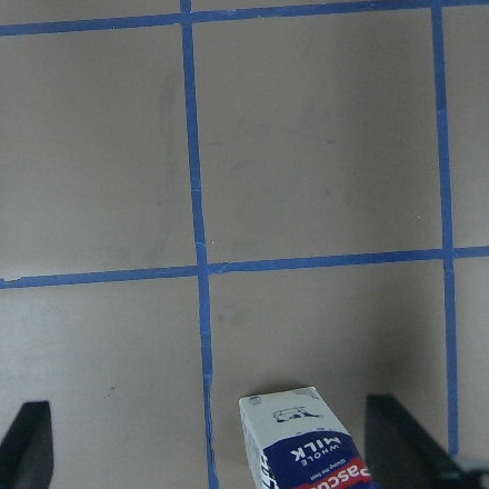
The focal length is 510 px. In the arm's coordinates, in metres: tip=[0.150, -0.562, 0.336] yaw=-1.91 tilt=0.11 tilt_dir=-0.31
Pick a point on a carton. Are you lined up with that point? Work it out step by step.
Carton: at (301, 447)
Going straight down, the gripper lands at: (182, 287)
Offset right in the image ≈ 0.083 m
Offset up in the image ≈ -0.106 m
Image right, in the arm's axes = (cos(yaw), sin(yaw)) = (cos(-1.91), sin(-1.91)) = (-0.333, -0.943)
Image up, in the arm's axes = (-sin(yaw), cos(yaw)) = (0.943, -0.333)
Move = offset right · image right + offset up · image up = 0.083 · (-0.333, -0.943) + (-0.106) · (0.943, -0.333) = (-0.128, -0.043) m
Target = tip + move = (0.150, -0.562) + (-0.128, -0.043) = (0.022, -0.605) m
Distance to move = √((-0.128)² + (-0.043)²) = 0.135 m
Lined up (within 0.02 m)? 0.135 ≥ 0.02, so no
